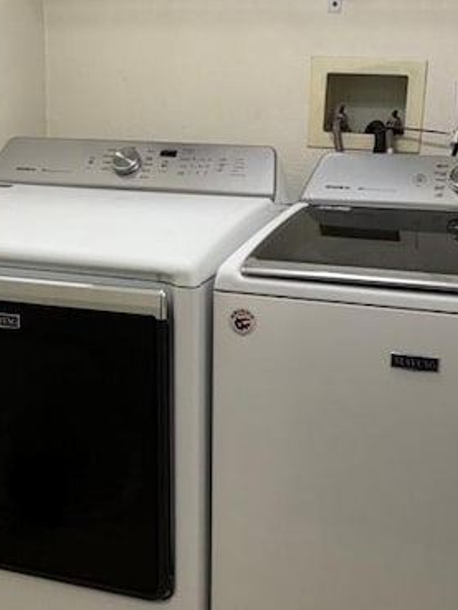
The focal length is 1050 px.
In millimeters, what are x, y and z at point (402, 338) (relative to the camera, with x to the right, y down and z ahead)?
(260, 50, 1636)

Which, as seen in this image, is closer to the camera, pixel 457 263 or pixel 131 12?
pixel 457 263

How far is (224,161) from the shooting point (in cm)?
218

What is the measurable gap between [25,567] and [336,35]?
50.3 inches

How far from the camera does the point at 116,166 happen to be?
2.23 meters

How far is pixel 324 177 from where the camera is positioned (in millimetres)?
2124

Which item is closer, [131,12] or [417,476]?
[417,476]

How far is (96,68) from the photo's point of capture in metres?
2.50

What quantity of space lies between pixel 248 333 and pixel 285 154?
0.78 m

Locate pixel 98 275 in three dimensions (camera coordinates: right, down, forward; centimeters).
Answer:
(-22, -5, 174)

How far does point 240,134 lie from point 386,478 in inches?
39.5

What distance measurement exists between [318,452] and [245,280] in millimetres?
300

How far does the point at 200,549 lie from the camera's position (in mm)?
1819

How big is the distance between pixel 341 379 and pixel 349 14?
95 centimetres

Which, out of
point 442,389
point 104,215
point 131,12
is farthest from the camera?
point 131,12

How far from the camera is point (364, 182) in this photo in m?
2.10

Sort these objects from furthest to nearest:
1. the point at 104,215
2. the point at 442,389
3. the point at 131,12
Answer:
the point at 131,12 → the point at 104,215 → the point at 442,389

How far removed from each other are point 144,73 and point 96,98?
0.14 metres

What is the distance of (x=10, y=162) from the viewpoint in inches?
90.3

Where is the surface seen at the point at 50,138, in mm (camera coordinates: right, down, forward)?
(-419, -393, 2447)

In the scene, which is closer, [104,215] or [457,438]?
[457,438]

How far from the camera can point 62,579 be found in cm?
189

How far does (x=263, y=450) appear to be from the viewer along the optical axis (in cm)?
175
